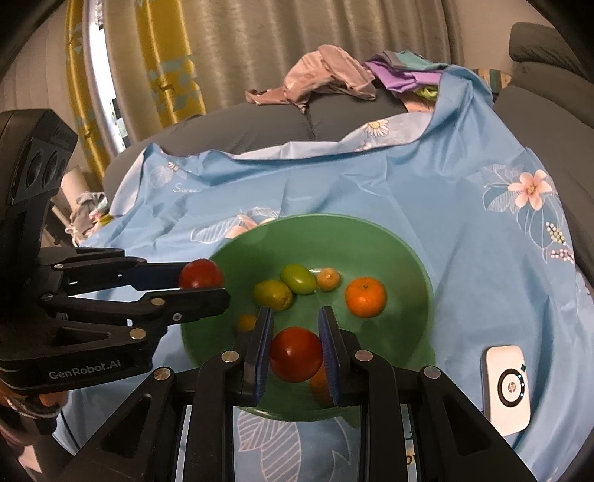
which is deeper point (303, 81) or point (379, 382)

Point (303, 81)

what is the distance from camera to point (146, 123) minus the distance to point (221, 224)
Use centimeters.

45.4 cm

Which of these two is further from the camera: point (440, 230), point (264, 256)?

Point (440, 230)

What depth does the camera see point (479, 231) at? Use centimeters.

29.0 cm

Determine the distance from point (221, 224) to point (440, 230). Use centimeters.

35.6 cm

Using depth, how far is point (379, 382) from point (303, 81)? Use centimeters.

65.9 cm

